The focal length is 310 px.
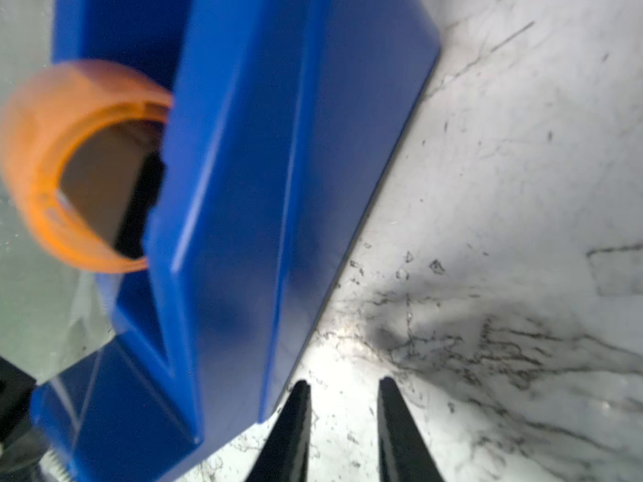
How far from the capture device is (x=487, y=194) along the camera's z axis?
0.086 metres

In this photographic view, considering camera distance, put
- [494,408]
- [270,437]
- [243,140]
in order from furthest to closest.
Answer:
[494,408] > [270,437] > [243,140]

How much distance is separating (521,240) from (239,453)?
0.530ft

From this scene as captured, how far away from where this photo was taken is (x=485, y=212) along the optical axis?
8.8 cm

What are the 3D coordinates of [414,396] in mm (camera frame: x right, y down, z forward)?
(33, 51, 108)

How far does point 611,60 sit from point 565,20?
0.047 ft

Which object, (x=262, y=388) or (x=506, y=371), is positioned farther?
(x=262, y=388)

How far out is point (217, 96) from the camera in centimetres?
4.5

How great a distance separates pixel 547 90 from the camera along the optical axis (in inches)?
2.95

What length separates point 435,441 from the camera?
0.350 ft

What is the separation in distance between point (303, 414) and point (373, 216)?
0.061 m

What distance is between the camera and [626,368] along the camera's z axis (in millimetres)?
76

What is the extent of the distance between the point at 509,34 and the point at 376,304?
0.283ft

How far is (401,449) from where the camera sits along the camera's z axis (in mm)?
69

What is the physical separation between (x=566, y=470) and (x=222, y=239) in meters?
0.112

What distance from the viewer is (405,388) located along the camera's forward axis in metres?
0.110

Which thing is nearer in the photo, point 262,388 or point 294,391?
point 294,391

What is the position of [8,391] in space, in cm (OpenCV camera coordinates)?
(-14.9, 6.7, 16.0)

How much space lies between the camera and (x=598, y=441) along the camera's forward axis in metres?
0.081

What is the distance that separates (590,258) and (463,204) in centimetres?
3.4

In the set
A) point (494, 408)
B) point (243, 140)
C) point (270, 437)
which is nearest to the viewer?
point (243, 140)

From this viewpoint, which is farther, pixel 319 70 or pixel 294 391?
pixel 294 391

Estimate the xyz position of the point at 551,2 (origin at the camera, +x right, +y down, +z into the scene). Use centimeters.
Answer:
(5.9, -5.6, 7.2)
